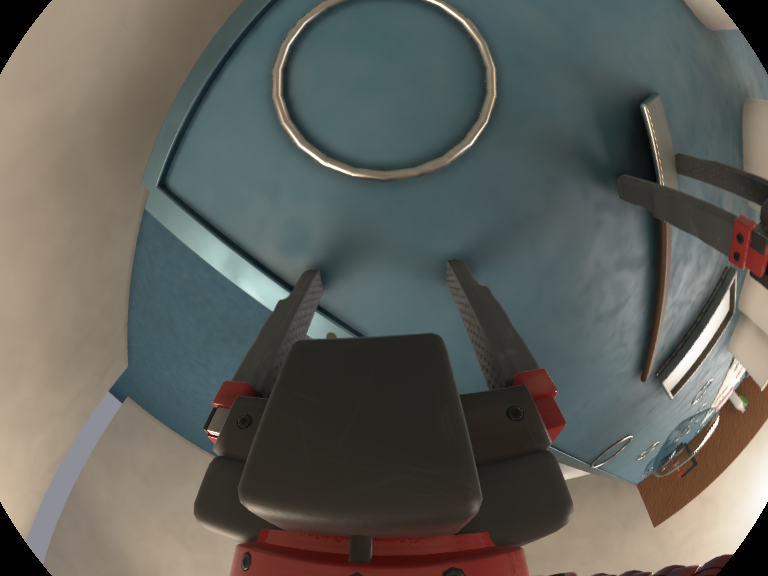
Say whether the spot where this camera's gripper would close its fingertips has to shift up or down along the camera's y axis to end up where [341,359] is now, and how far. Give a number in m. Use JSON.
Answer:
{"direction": "down", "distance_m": 0.020}

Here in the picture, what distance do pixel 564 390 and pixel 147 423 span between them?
3.261 m

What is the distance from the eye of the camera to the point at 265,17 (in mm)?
87

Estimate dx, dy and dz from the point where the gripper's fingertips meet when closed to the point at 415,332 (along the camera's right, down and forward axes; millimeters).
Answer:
(23, 40, 21)

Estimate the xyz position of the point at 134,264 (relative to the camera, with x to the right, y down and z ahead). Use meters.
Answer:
(-1.373, -0.129, 0.995)

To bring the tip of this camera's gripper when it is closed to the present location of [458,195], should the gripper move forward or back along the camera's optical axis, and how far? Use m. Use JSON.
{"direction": "back", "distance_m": 0.025}

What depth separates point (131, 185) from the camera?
68.0 cm

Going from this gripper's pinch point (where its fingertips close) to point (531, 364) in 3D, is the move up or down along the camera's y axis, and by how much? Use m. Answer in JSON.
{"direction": "down", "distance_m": 0.034}

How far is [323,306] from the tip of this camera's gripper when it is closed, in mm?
48

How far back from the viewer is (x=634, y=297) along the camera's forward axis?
0.578 feet

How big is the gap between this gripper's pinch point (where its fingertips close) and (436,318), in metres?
0.050

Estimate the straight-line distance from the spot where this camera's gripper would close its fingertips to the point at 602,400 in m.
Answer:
0.352

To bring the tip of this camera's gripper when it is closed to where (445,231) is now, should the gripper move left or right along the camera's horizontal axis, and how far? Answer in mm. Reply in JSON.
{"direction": "right", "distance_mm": 37}

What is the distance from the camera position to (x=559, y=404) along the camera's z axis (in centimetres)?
24.5

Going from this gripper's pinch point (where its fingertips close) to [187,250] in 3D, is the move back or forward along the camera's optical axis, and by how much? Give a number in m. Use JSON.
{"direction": "forward", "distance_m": 0.802}

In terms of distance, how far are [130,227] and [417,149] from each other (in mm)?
1423

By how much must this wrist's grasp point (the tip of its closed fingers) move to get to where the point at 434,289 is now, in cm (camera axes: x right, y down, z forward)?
(3.4, 0.9, 0.5)

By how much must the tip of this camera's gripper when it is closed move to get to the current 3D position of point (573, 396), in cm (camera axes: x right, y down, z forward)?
(22.5, 13.7, 7.2)

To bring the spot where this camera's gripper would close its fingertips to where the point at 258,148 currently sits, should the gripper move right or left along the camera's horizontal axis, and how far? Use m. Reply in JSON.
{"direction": "left", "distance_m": 0.074}
